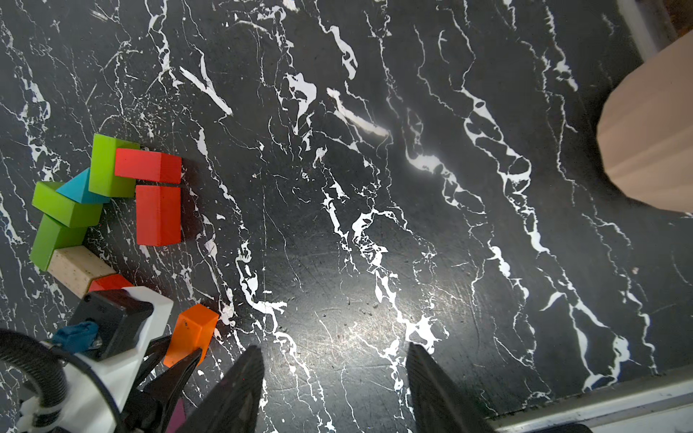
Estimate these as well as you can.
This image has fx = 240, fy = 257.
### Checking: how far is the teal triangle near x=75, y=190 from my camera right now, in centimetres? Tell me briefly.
The teal triangle near x=75, y=190 sits 27.0 cm from the camera.

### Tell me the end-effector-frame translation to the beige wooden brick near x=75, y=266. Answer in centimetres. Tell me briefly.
Shift 30.3 cm left, 8.3 cm down and 16.1 cm forward.

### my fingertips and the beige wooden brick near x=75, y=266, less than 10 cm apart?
No.

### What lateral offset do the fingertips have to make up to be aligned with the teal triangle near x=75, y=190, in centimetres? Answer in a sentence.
The lateral offset of the teal triangle near x=75, y=190 from the gripper fingertips is 29.4 cm left.

